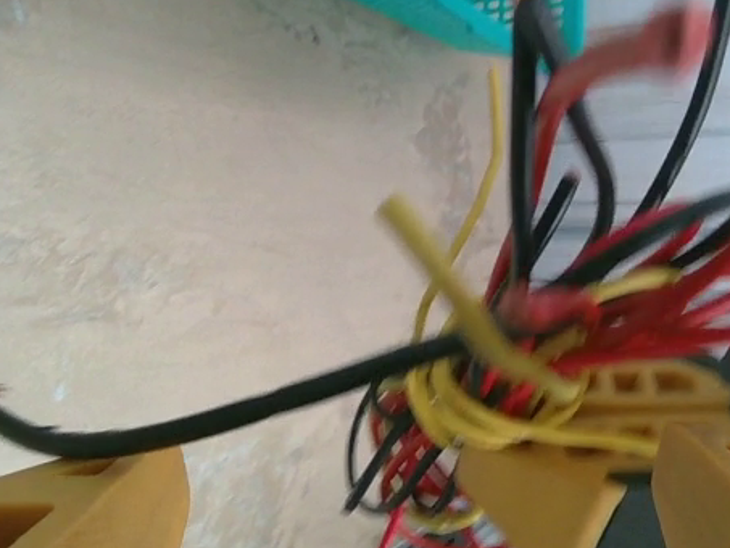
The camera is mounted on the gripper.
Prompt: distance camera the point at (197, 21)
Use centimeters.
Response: 32.6 centimeters

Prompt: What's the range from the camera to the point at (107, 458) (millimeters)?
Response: 86 millimeters

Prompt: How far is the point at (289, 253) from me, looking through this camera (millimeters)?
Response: 393 millimeters

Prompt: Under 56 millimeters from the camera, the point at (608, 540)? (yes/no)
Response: no

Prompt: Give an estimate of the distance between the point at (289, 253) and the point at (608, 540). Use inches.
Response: 11.2 inches

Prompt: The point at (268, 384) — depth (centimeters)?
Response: 38.7 centimeters

